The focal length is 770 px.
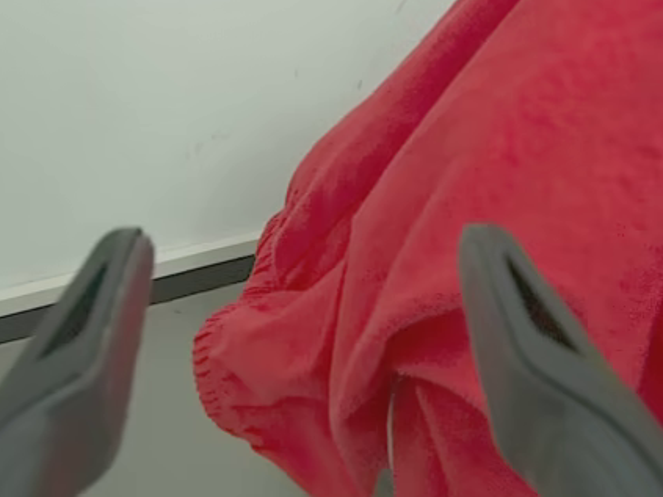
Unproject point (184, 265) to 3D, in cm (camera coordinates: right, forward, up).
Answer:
(-17.0, 87.1, -1.9)

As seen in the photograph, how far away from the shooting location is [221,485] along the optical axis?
747 millimetres

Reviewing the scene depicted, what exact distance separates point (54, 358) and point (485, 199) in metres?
0.094

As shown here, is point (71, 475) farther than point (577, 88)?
No

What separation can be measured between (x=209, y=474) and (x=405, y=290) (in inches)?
25.63

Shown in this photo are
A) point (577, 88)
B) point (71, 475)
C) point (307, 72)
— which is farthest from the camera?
point (307, 72)

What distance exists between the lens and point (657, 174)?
14.4 cm

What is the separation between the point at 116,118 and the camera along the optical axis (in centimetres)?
71.0

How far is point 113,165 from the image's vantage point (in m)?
0.739

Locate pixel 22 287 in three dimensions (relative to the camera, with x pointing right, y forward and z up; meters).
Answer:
(-0.315, 0.765, -0.040)

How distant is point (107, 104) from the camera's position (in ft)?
2.281

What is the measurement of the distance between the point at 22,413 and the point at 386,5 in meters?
0.800

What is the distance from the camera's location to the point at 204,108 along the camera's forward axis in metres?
0.762

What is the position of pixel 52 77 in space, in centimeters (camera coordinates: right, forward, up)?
(-24.5, 64.8, 15.0)

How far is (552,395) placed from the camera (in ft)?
0.266

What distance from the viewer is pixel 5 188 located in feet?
2.255

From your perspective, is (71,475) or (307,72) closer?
(71,475)

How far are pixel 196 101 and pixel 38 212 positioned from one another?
0.189 m

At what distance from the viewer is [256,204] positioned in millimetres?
877

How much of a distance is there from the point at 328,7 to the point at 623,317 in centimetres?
68.9

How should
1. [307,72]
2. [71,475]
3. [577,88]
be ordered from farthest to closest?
1. [307,72]
2. [577,88]
3. [71,475]

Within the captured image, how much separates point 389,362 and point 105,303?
0.085 m
